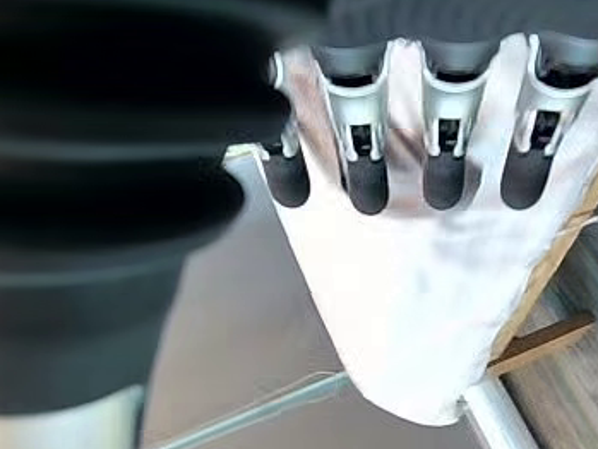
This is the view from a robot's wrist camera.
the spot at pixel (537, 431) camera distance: 157.6cm
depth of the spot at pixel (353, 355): 89.4cm
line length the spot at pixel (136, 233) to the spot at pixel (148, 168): 0.8cm
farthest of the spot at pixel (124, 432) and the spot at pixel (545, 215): the spot at pixel (545, 215)
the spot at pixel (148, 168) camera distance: 6.9cm
